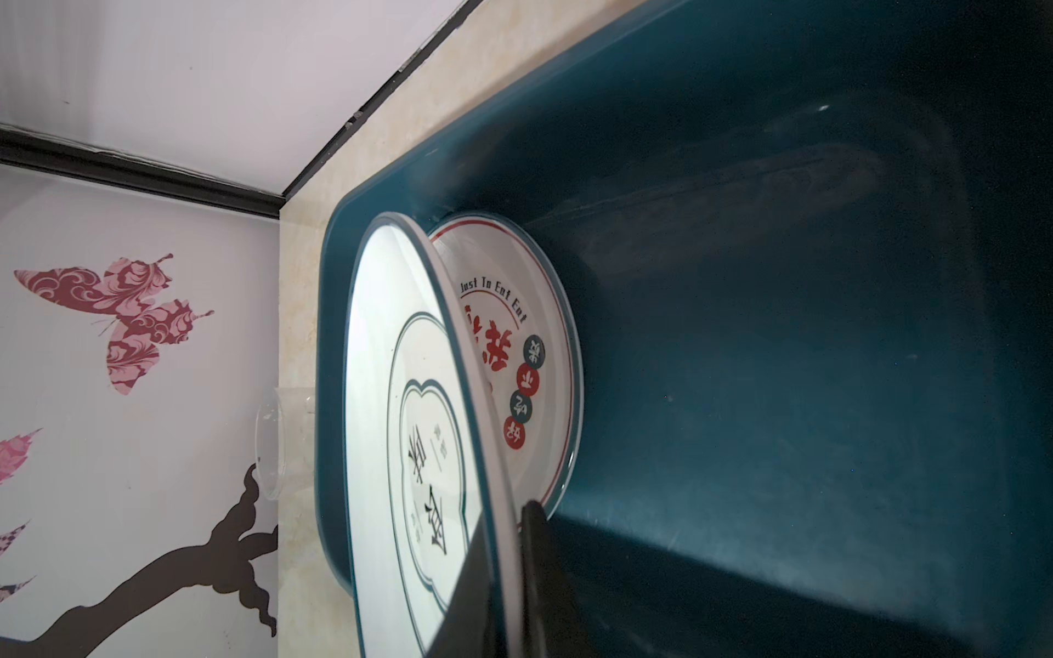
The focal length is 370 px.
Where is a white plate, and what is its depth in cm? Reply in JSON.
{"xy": [517, 316], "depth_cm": 22.6}
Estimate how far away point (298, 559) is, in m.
0.486
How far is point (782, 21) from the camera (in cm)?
11.0
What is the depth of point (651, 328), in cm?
18.0
